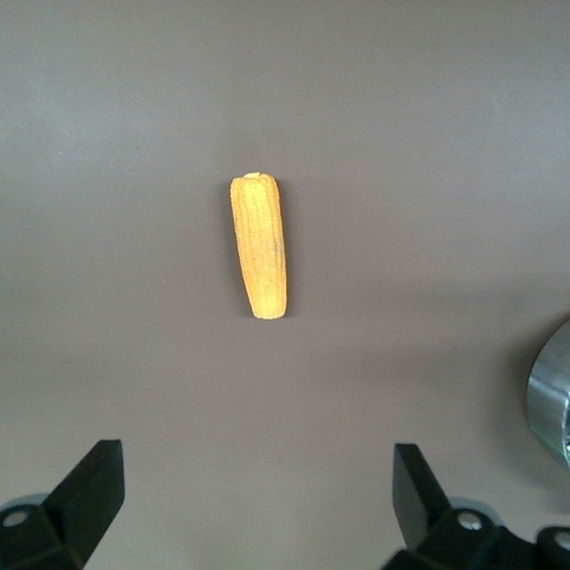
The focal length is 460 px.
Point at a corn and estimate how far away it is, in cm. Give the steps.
Position in the image: (257, 213)
Edge pixels: (252, 174), (267, 318)
Apparent size = √((267 − 252)² + (318 − 174)²) = 145 px
Actual size ≈ 15.2 cm
Distance from the camera = focal length × actual size ÷ apparent size = 460 × 15.2 ÷ 145 = 48.2 cm
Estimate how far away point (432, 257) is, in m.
0.520
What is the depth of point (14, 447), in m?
0.559
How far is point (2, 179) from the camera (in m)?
0.492
